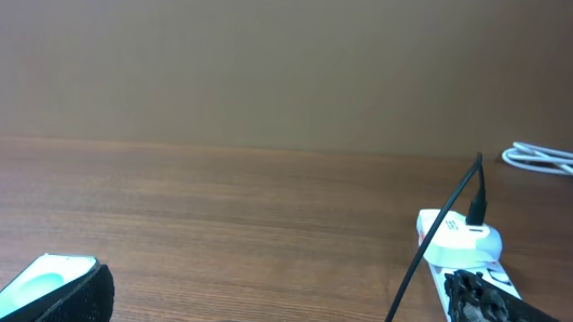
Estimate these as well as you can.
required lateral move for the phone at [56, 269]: Left.
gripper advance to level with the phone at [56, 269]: 20 centimetres.
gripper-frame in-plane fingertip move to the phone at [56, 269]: Left by 23 centimetres and down by 18 centimetres.
